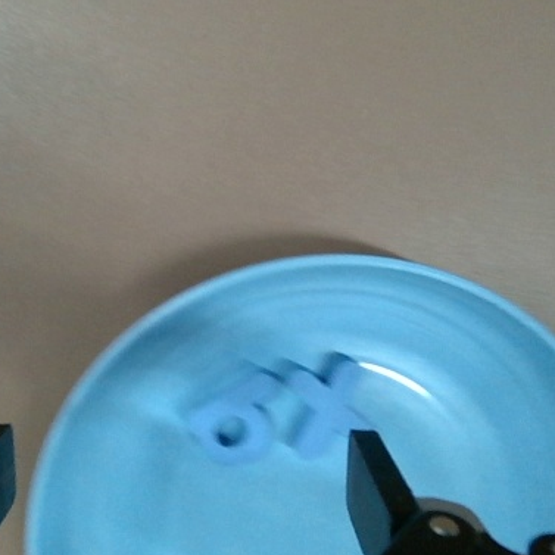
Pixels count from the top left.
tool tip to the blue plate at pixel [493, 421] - 11cm
